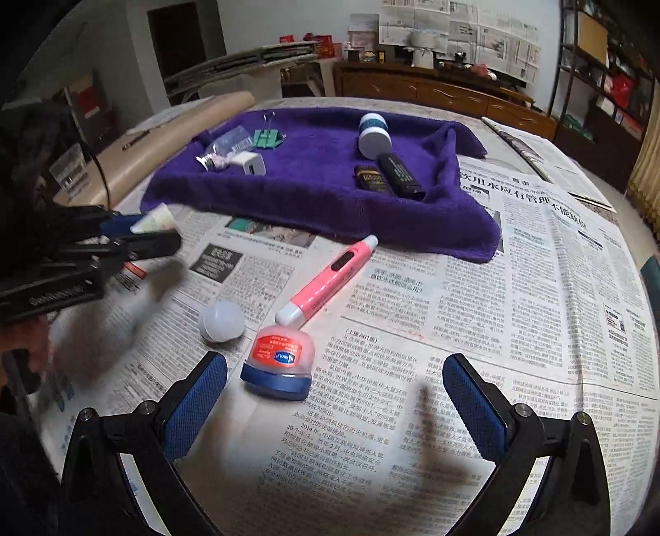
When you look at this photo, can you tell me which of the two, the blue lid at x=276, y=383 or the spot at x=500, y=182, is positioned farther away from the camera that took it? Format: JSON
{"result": "spot at x=500, y=182"}
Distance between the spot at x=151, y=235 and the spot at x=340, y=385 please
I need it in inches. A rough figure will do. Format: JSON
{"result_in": 6}
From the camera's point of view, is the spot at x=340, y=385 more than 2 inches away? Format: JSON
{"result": true}
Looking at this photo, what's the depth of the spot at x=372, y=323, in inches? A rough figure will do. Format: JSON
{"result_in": 6}
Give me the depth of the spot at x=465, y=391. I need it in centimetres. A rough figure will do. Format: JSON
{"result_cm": 8}
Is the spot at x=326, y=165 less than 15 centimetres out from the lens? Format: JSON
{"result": false}
